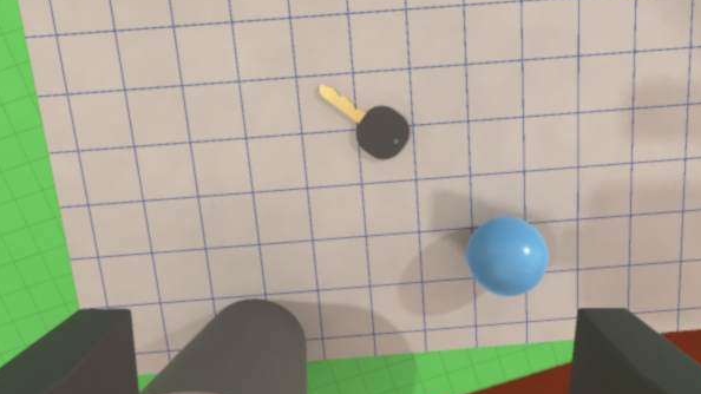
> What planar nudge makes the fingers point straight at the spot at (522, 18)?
8.9 cm right and 8.3 cm up
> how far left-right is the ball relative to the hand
7.4 cm right
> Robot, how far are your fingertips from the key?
18.8 cm
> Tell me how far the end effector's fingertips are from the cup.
12.7 cm
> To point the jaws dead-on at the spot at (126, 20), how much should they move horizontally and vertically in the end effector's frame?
12.2 cm left and 8.1 cm up
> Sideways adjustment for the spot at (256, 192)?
5.8 cm left
